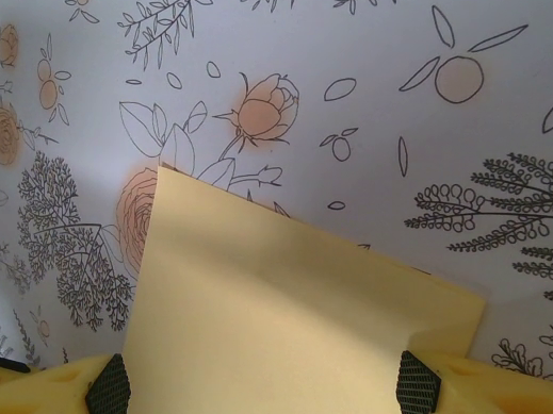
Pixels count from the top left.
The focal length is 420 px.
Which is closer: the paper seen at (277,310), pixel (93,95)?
The paper seen at (277,310).
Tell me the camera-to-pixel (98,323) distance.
Roughly 6.2 inches.
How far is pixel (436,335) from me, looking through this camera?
Roughly 3.6 inches.
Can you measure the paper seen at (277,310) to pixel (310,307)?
Roughly 0.4 inches.
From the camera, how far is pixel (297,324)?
Roughly 4.3 inches.
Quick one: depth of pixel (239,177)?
Roughly 4.6 inches.
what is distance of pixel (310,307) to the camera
Roughly 4.2 inches.
